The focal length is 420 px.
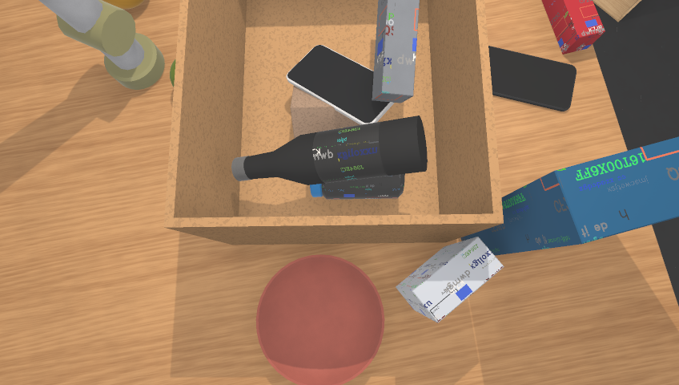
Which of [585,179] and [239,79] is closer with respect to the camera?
[585,179]

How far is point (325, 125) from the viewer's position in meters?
0.555

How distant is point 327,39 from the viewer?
641mm

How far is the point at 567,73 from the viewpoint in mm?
615

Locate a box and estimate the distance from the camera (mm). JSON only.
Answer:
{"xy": [589, 201], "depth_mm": 295}

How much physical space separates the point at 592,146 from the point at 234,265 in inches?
21.20

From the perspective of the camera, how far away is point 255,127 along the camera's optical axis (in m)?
0.616

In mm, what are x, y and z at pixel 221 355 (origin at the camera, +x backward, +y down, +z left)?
(-558, 218, 158)

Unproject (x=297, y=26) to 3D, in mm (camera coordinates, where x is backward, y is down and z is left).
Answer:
(-646, -258, 65)

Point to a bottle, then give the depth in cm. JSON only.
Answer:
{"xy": [343, 154], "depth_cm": 44.5}

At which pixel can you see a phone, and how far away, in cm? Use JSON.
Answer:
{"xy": [532, 79], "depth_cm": 61.4}

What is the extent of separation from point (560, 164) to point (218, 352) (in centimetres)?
54.4

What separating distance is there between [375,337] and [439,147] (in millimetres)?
268

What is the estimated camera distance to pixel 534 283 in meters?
0.566

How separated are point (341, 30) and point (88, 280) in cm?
51.8

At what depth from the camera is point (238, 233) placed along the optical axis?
43.3 centimetres

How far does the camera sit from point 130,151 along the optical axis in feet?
2.023

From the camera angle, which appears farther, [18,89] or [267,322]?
[18,89]

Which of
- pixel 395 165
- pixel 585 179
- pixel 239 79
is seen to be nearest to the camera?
pixel 585 179

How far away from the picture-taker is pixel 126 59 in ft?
1.904
